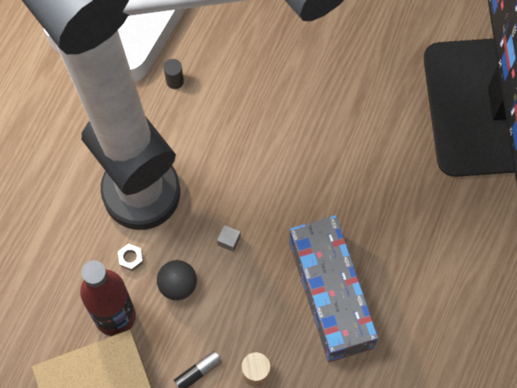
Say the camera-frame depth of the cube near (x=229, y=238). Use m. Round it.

around 1.7 m

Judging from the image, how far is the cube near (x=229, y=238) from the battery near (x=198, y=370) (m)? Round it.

around 0.2 m

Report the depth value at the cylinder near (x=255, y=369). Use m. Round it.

around 1.6 m

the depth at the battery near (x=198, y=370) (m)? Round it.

around 1.7 m

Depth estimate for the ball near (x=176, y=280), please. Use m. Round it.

around 1.7 m

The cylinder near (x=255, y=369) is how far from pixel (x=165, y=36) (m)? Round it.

around 0.5 m

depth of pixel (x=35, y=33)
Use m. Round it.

around 1.9 m

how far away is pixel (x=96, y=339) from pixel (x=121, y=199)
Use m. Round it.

around 0.2 m

